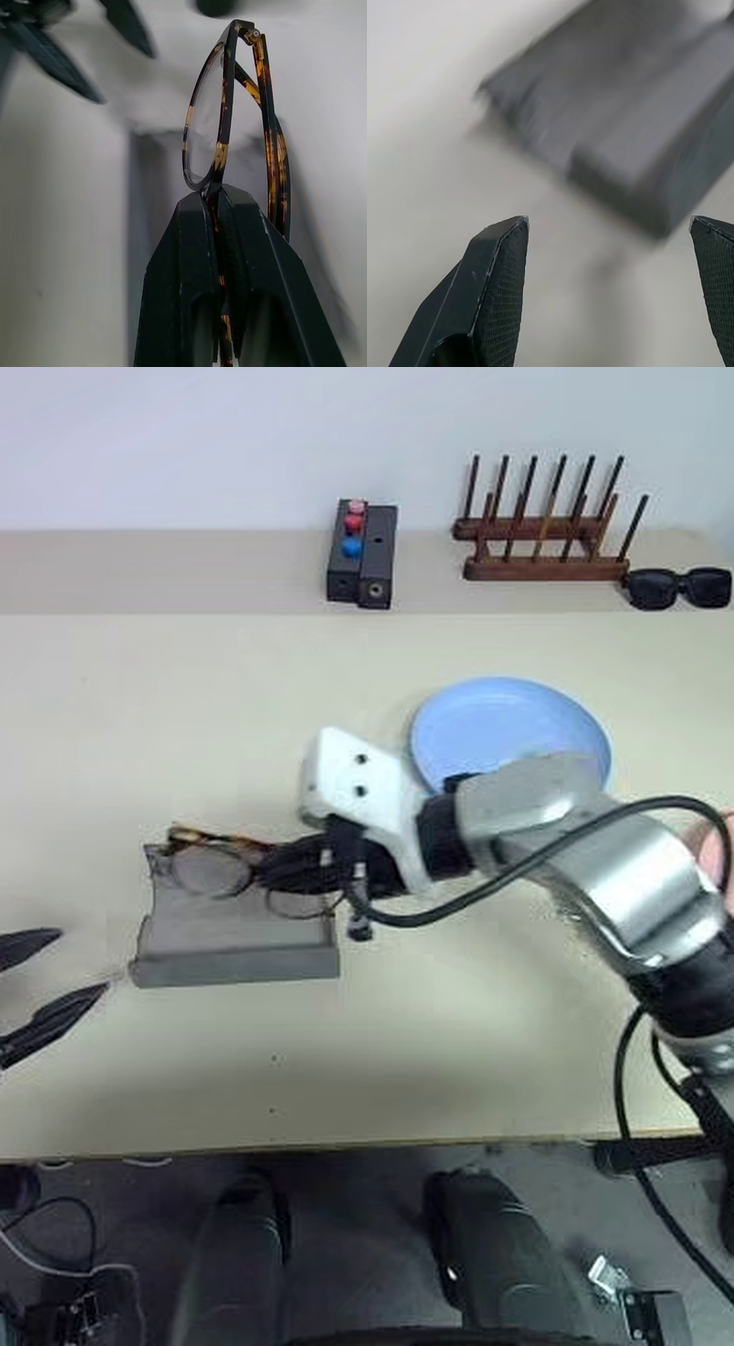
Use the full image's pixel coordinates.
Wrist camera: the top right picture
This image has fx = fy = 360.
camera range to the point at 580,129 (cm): 19
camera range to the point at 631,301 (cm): 13
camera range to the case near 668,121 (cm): 18
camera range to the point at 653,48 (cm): 21
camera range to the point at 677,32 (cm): 22
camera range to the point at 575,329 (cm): 13
